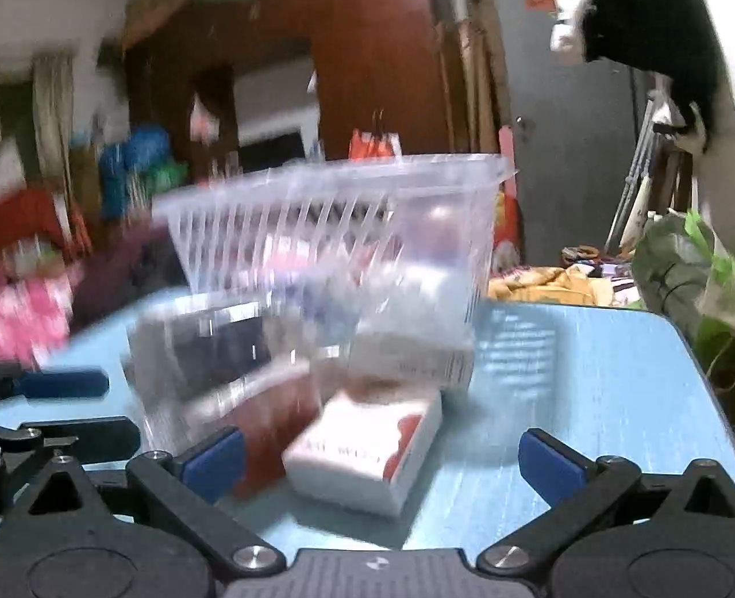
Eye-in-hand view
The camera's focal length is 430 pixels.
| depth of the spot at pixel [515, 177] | 242.1 cm |
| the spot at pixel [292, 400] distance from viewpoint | 19.3 cm |
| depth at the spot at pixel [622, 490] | 6.8 cm |
